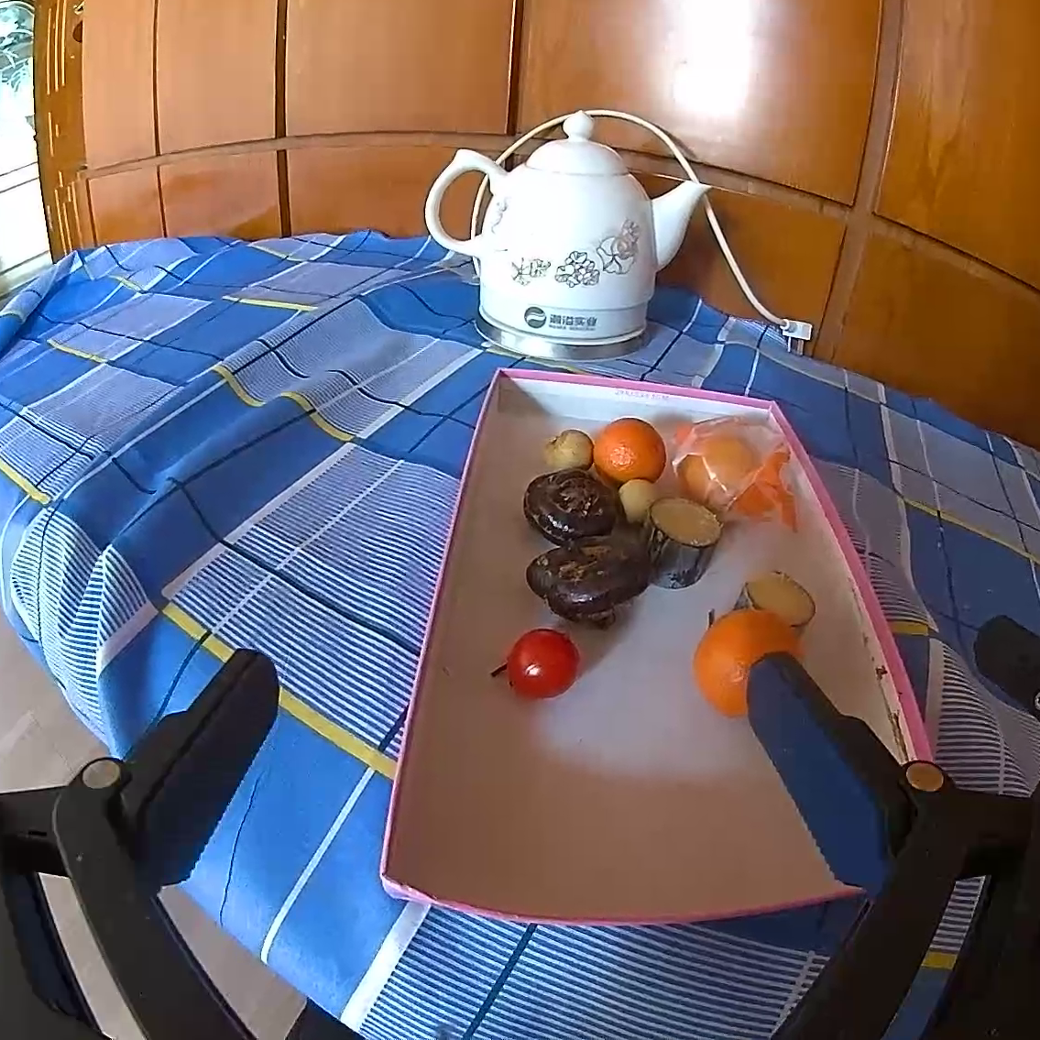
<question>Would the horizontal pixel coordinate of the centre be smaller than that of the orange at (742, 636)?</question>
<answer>yes</answer>
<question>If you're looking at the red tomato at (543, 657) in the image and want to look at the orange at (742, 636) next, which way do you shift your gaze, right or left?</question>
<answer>right</answer>
